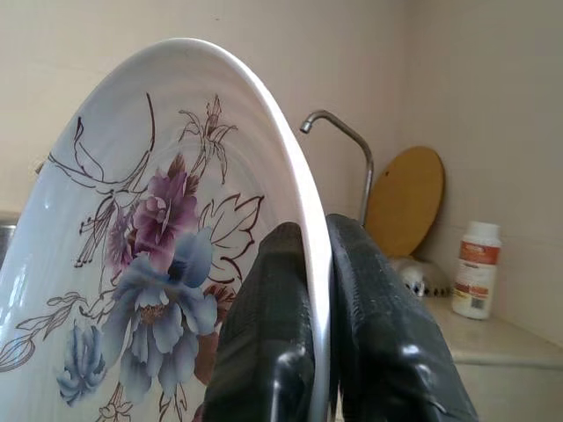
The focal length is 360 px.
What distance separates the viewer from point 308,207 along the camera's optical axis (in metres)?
0.07

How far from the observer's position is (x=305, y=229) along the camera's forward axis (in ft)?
0.23

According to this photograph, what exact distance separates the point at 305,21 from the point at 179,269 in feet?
3.05

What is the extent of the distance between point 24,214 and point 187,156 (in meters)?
0.10

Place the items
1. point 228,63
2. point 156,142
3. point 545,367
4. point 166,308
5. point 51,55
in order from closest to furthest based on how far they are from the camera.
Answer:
point 228,63 < point 166,308 < point 156,142 < point 545,367 < point 51,55

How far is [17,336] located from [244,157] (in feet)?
0.50

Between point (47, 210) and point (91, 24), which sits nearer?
point (47, 210)

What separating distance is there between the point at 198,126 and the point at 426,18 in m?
0.97

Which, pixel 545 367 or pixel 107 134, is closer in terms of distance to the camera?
pixel 107 134

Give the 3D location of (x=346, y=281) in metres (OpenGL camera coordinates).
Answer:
(0.011, -0.014, -0.064)

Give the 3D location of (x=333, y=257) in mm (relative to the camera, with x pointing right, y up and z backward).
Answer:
(10, -10, -71)

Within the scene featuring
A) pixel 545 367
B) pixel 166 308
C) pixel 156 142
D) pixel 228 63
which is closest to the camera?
pixel 228 63

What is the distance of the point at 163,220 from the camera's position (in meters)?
0.16

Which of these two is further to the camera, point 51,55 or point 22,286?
point 51,55

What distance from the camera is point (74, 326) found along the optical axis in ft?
0.58

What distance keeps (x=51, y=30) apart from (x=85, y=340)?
3.188 feet

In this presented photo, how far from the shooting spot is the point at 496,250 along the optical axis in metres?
0.52

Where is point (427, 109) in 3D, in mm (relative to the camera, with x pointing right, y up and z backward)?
(345, 230, -844)

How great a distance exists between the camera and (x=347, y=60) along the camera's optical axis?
93.7cm

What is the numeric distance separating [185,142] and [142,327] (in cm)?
8.2

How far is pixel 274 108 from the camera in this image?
92 mm

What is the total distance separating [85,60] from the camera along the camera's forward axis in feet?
2.87

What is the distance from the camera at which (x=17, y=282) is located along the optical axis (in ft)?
0.60
